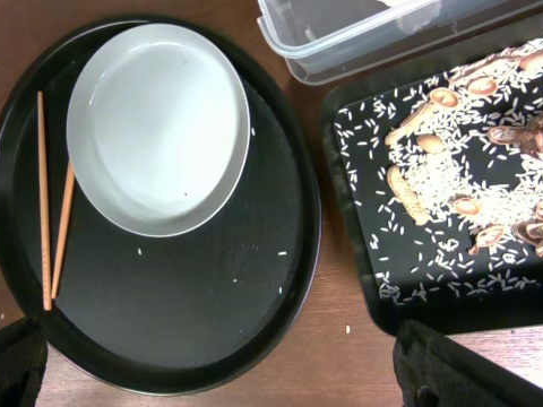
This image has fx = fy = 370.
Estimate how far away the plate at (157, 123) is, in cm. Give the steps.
Real size: about 18.8 cm
Edge pixels: (158, 24), (158, 236)
Size in the image = 236 - 24 = 212 px
Distance from the camera = focal length * real size / size in the image = 370 * 18.8 / 212 = 32.8 cm
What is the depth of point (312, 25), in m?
0.290
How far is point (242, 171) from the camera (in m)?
0.323
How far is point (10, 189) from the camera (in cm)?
42.0
